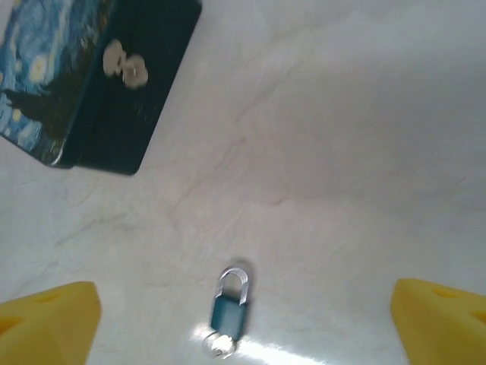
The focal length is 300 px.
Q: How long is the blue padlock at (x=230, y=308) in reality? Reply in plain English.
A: The overall length of the blue padlock at (x=230, y=308) works out to 4.8 cm.
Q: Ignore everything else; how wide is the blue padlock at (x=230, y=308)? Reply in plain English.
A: The physical width of the blue padlock at (x=230, y=308) comes out to 2.4 cm.
